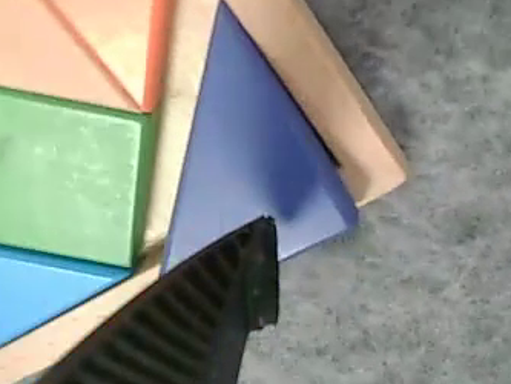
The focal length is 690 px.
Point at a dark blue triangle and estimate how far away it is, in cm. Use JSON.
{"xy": [249, 157], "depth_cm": 13.6}
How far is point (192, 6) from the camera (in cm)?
13.0
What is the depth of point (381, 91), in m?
0.139
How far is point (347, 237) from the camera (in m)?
0.157
